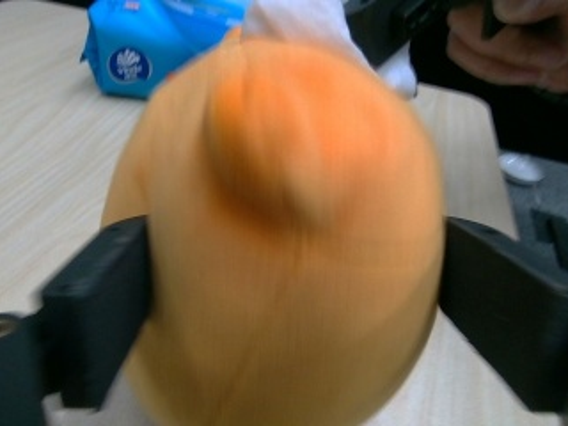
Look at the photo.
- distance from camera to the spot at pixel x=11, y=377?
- Approx. 4.8cm
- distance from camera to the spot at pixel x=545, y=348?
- Approx. 6.8cm
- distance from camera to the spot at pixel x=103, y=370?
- Approx. 6.4cm
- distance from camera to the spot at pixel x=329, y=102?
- Approx. 7.6cm
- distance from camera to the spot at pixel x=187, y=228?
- Approx. 7.8cm
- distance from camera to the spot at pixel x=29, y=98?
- Approx. 30.9cm
